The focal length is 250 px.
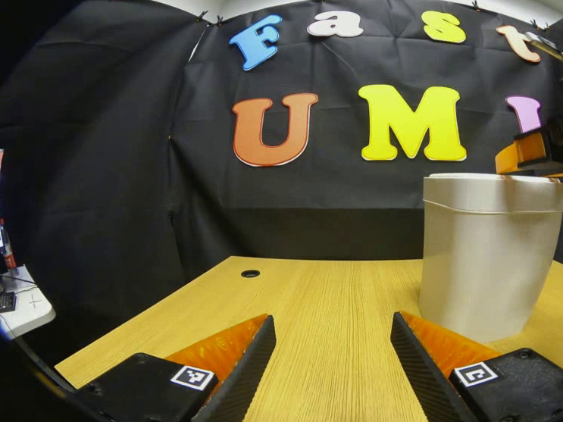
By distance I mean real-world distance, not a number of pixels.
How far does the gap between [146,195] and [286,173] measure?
1.632ft

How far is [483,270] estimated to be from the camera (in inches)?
7.90

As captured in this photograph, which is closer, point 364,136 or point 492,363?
point 492,363

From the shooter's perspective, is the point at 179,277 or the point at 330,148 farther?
the point at 179,277

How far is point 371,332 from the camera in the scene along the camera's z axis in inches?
12.73

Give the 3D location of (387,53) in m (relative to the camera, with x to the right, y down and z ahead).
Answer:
(0.326, -0.642, 0.622)

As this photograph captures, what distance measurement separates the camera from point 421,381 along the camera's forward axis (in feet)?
0.221

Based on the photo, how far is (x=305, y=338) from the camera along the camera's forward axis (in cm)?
33.2

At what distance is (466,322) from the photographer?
0.216m

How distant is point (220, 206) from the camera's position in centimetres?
80.6

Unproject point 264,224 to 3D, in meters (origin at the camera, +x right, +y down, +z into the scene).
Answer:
(-0.056, 0.048, 0.765)

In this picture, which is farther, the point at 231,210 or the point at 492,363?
the point at 231,210

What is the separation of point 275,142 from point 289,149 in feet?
0.197

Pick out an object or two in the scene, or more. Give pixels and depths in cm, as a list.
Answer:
- garbage bin (489,258): 19.6 cm
- counter (323,319): 38.6 cm

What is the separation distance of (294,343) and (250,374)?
0.896ft

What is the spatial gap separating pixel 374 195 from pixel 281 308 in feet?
1.422

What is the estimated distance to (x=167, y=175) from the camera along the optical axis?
837mm

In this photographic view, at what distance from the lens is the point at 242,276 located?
2.040 feet
